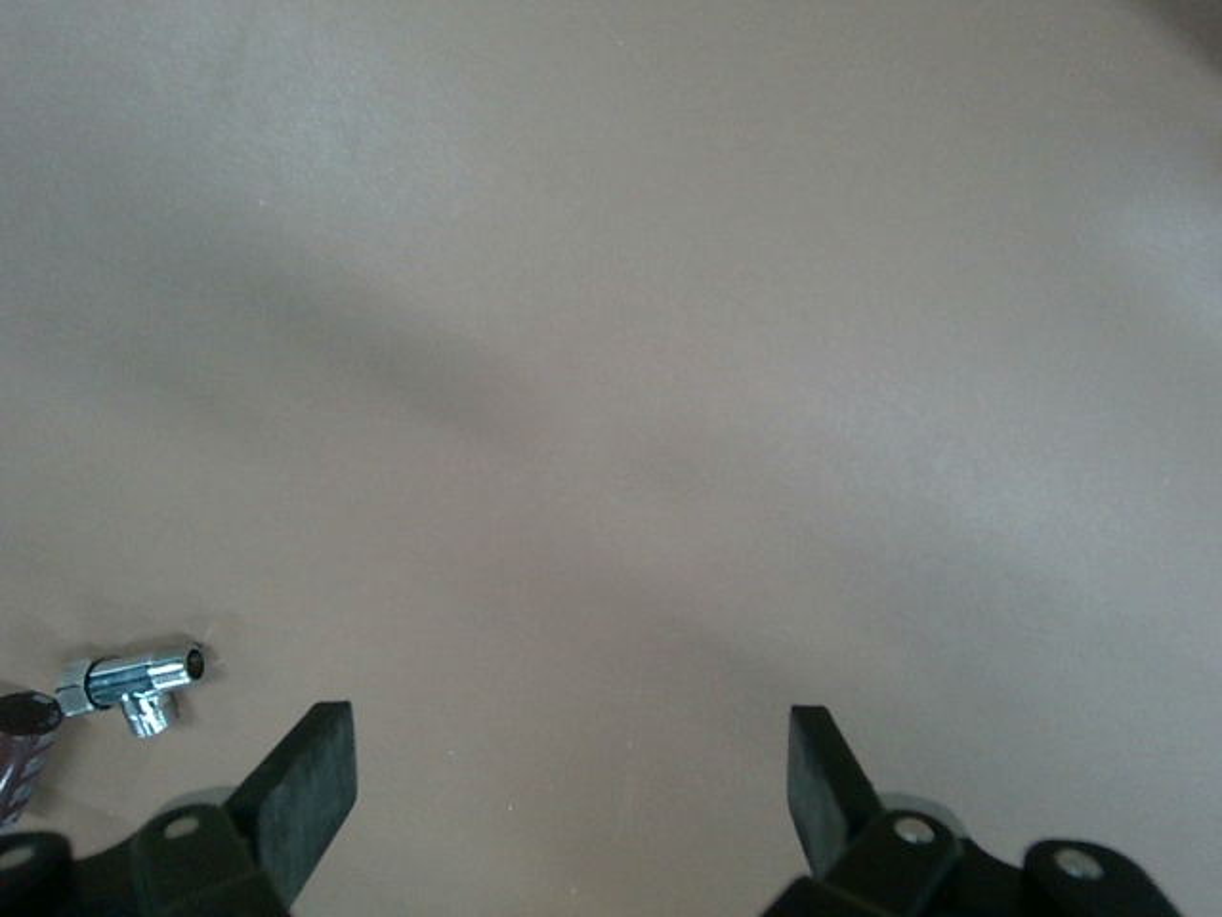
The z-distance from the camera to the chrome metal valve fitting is 333 millimetres.
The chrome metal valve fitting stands 20 millimetres high.
